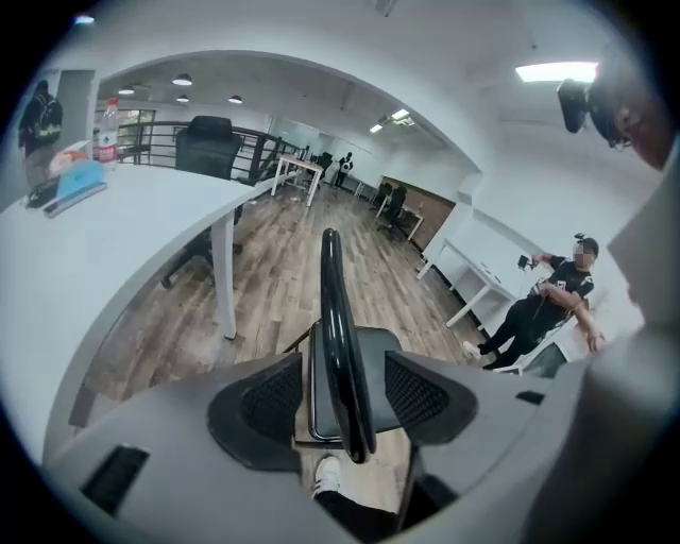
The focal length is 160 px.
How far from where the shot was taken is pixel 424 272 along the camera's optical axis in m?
2.386

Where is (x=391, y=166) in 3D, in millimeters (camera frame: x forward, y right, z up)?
(5878, 2089, 4542)

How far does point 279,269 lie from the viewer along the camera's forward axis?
1338 millimetres

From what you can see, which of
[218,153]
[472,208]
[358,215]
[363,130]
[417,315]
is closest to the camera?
[218,153]

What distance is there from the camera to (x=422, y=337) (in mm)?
1382

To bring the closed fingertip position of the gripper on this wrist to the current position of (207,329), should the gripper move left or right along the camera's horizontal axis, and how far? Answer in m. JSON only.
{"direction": "left", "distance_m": 0.757}

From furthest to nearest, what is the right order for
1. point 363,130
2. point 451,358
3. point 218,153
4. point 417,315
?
1. point 363,130
2. point 417,315
3. point 451,358
4. point 218,153

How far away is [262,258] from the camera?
1.350 metres

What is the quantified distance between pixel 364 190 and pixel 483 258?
5.381 meters

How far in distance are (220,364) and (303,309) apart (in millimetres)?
625

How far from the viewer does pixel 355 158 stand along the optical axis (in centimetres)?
575.7

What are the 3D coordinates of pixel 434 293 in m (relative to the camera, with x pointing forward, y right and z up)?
(2.256, 1.411, -0.309)

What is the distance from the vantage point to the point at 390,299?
65.93 inches

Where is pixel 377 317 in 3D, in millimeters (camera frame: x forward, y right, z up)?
(1374, 316, -386)

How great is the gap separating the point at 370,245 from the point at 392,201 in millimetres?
1616

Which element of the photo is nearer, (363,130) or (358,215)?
(358,215)

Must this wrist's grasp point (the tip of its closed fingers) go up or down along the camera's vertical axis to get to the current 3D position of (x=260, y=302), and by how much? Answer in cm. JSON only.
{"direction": "down", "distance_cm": 14.1}

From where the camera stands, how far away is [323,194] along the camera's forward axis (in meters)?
4.640

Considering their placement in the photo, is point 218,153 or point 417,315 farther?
point 417,315

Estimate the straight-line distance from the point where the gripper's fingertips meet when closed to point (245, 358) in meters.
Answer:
0.881

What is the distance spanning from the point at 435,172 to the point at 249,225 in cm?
483.2

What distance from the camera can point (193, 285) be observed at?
858mm

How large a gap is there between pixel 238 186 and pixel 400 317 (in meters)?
1.561

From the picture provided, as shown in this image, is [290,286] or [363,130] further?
[363,130]

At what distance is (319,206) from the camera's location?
3.381 metres

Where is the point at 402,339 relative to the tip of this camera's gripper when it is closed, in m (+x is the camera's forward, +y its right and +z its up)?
(1.151, 0.503, -0.507)

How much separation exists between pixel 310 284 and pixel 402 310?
96.8 cm
